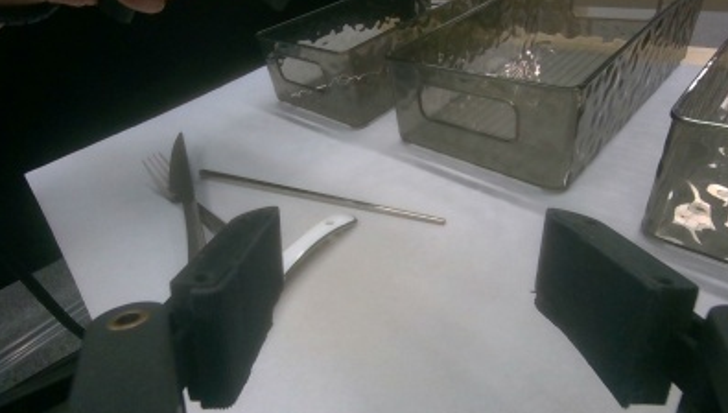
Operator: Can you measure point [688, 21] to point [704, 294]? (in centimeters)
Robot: 26.9 centimeters
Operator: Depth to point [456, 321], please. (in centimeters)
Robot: 21.2 centimeters
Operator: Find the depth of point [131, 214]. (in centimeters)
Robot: 35.3 centimeters
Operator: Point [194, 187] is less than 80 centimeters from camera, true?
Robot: yes
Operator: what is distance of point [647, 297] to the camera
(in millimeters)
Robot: 63 millimeters
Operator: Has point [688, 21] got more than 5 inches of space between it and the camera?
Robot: yes
